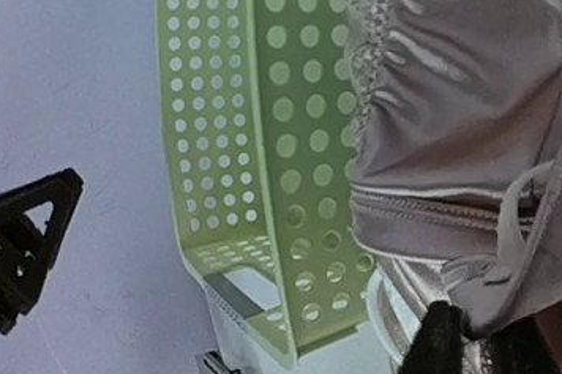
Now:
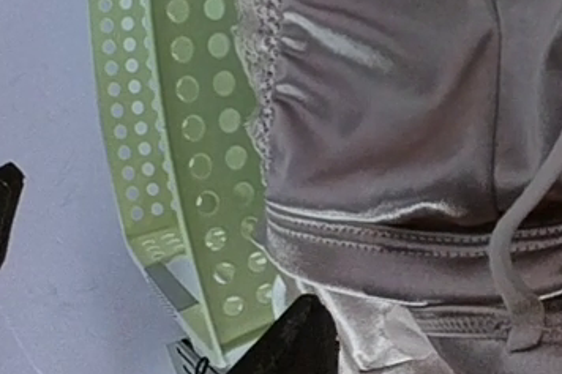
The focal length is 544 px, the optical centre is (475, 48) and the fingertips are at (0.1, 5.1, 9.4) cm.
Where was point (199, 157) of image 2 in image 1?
[290, 172]
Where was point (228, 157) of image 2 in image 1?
[316, 174]
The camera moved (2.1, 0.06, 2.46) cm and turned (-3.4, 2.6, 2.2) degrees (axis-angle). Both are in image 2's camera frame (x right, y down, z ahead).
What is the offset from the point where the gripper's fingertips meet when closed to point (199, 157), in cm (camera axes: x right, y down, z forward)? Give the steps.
In image 1: (290, 172)
Lens distortion: too large to triangulate
Estimated depth ≈ 18.4 cm
Right of the camera ≈ -10.4 cm
Down from the camera ≈ 4.1 cm
Offset = (right, down, depth) − fingertips = (-10.4, 4.1, 18.4) − (0.1, 5.1, 9.4) = (-10.5, -1.0, 9.0) cm
Would the fingertips close on that exact spot? no
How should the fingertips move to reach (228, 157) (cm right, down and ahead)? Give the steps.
In image 1: (316, 174)
Lens distortion: too large to triangulate
Estimated depth ≈ 19.3 cm
Right of the camera ≈ -9.6 cm
Down from the camera ≈ 4.2 cm
Offset = (right, down, depth) − fingertips = (-9.6, 4.2, 19.3) − (0.1, 5.1, 9.4) = (-9.7, -0.9, 9.9) cm
Would the fingertips close on that exact spot? no
